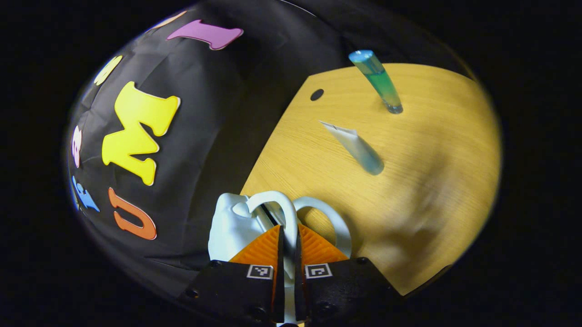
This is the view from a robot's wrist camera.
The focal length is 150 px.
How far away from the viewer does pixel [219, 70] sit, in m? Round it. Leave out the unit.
0.35
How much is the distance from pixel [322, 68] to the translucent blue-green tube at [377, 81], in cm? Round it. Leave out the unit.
50
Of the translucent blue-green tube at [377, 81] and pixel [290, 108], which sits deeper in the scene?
pixel [290, 108]
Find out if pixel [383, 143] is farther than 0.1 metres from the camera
yes
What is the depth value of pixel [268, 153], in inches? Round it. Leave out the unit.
20
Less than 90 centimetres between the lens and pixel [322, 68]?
yes
